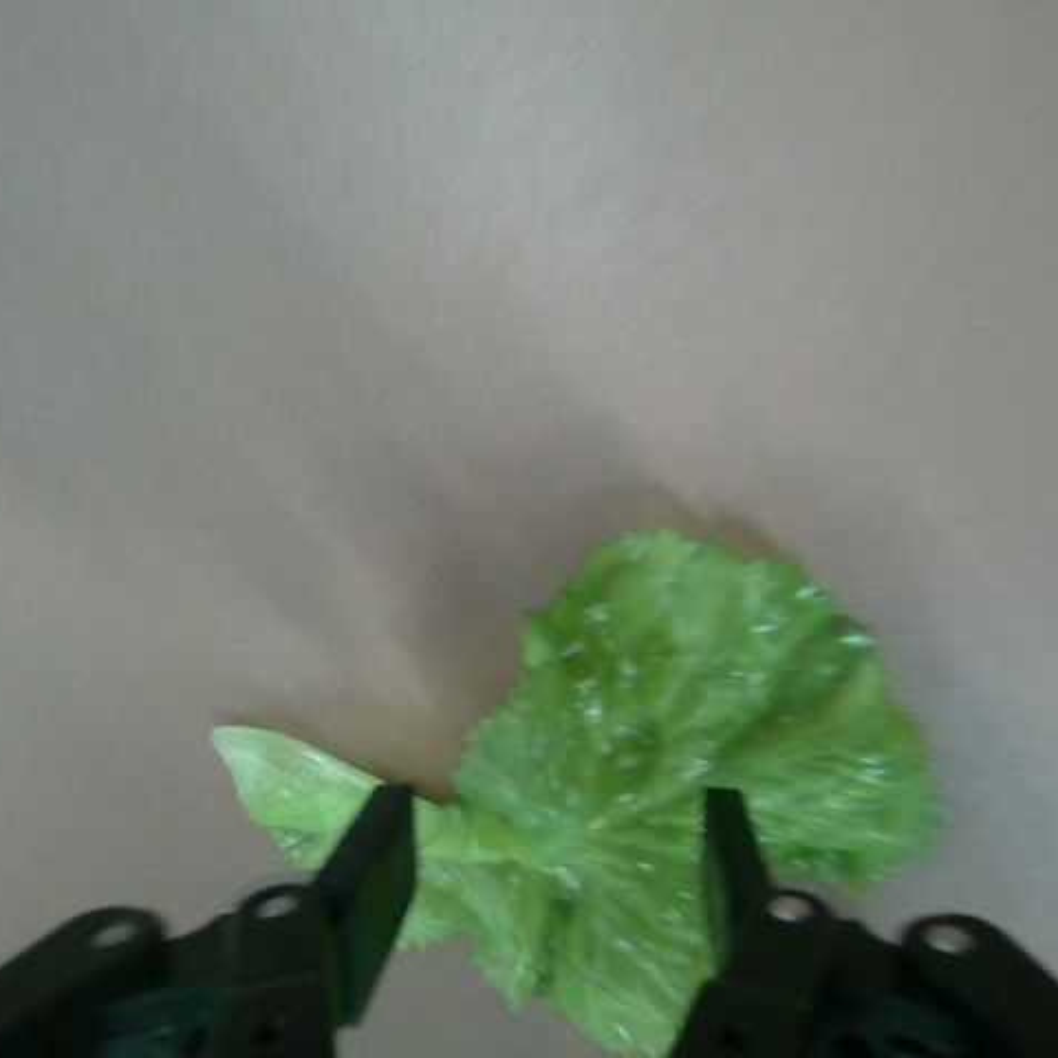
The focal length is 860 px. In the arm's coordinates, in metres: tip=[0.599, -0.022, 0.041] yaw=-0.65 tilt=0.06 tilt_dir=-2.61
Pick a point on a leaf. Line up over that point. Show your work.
Leaf: at (668, 730)
Where the gripper would land: (568, 783)
Gap right in the picture ≈ 0.023 m
Gap up in the picture ≈ 0.013 m
Picture right, in the arm's axes = (cos(yaw), sin(yaw)) = (cos(-0.65), sin(-0.65)) = (0.796, -0.605)
Picture up, in the arm's axes = (-sin(yaw), cos(yaw)) = (0.605, 0.796)
Move = gap right × picture right + gap up × picture up = 0.023 × (0.796, -0.605) + 0.013 × (0.605, 0.796) = (0.026, -0.004) m
Target = tip + move = (0.599, -0.022) + (0.026, -0.004) = (0.625, -0.026) m
Distance to move = √(0.026² + (-0.004)²) = 0.026 m
Lined up before the move (within 0.02 m)? 0.026 ≥ 0.02, so no
